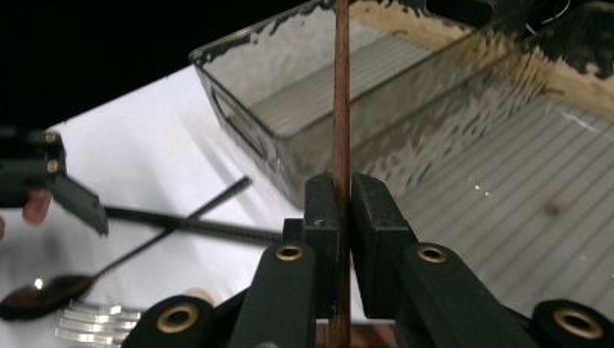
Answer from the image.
**Question:** Check the photo: how much farther is the spot at pixel <426, 41> than the spot at pixel <497, 38>?
**Answer:** Around 11.2 cm

**Question:** Which one is less deep in the scene, the spot at pixel <604, 8> or the spot at pixel <579, 225>?
**Answer:** The spot at pixel <579, 225>

**Question:** Say the depth of the spoon at <31, 296>.
**Answer:** Around 21.9 cm

**Question:** What distance separates the spot at pixel <78, 306> from the camera?
**Answer:** Around 22.6 cm

**Question:** I'd like to know the distance between the spot at pixel <497, 38> and the spoon at <31, 296>.
**Answer:** Around 39.2 cm

